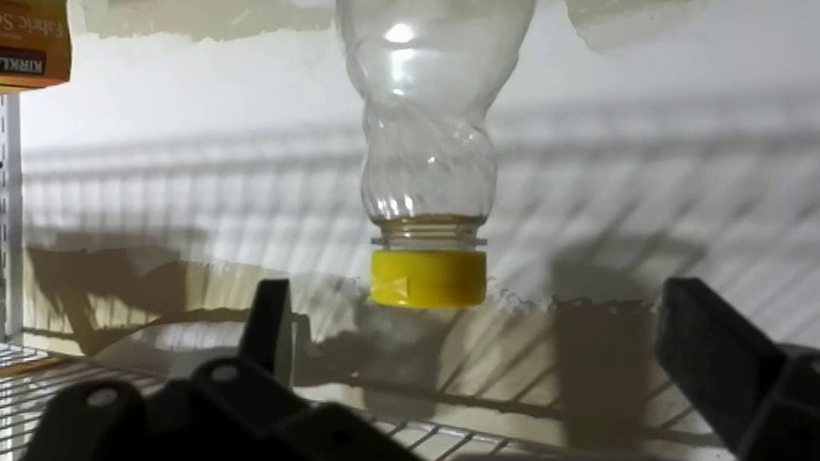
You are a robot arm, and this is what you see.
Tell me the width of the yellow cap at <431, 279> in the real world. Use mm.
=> 16 millimetres
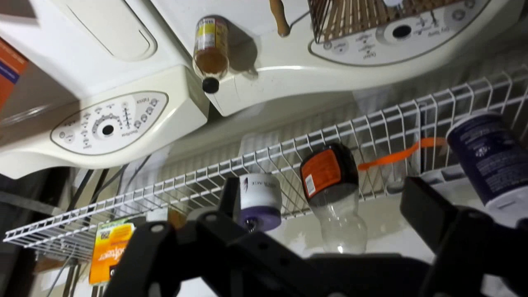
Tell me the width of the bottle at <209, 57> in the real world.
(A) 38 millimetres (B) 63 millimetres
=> (B) 63 millimetres
